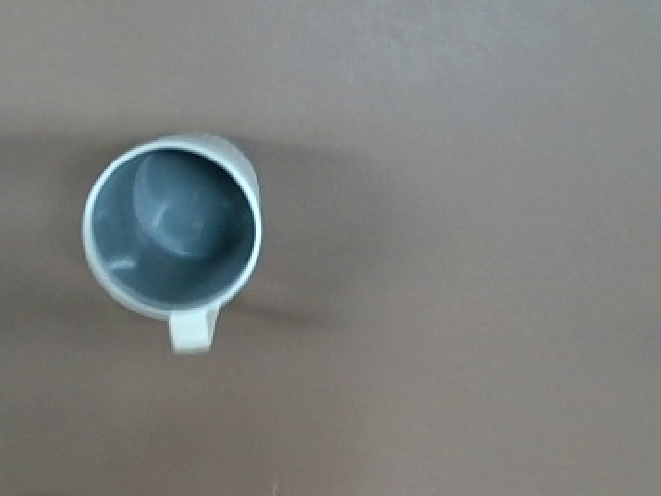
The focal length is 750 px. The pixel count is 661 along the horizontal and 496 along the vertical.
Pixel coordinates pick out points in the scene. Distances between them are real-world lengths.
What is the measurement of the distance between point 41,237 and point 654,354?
37.6cm

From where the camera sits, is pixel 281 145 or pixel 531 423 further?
pixel 531 423

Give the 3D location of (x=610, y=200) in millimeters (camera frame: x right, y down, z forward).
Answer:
(160, -27, 440)

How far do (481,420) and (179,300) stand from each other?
8.36 inches

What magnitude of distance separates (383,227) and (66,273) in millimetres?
190

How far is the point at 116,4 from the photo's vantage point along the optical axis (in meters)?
0.40

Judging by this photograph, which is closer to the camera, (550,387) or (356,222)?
(356,222)

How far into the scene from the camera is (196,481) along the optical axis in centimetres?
47.0

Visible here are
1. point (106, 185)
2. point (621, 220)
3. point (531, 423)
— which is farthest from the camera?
point (531, 423)

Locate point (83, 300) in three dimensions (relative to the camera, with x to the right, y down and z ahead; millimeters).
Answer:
(-149, 32, 439)

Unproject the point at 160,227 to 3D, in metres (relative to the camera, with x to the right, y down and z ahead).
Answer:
(-0.099, -0.012, 0.428)

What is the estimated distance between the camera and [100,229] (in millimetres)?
370

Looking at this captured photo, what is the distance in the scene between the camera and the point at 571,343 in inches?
18.10

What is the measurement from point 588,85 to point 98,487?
0.38 m

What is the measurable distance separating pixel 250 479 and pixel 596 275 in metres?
0.25

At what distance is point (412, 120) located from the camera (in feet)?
1.39

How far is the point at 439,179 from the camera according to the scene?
43.2 cm

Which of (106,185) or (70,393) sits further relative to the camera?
(70,393)

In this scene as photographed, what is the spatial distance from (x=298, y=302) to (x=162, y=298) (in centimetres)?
10.0

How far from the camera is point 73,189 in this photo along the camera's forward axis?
42.3 centimetres

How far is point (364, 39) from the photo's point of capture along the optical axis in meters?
0.41

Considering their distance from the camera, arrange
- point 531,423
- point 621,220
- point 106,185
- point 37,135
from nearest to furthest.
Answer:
1. point 106,185
2. point 37,135
3. point 621,220
4. point 531,423

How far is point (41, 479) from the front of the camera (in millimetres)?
465
